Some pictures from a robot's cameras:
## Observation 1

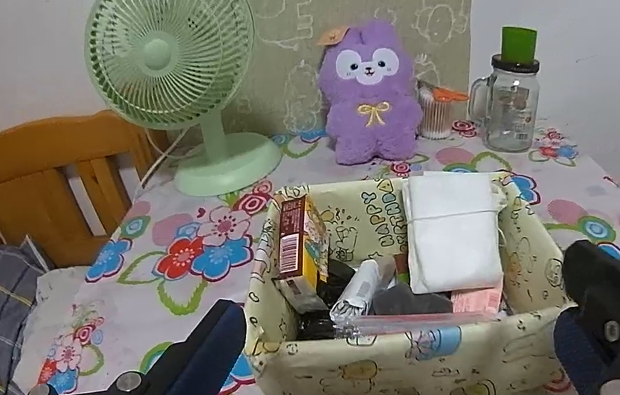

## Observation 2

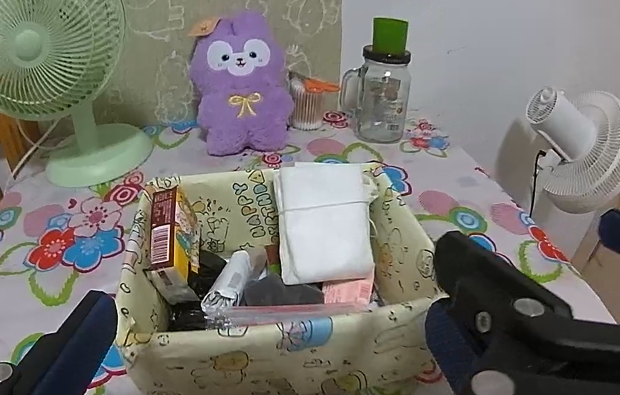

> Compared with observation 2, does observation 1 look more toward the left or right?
left
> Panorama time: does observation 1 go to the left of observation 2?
yes
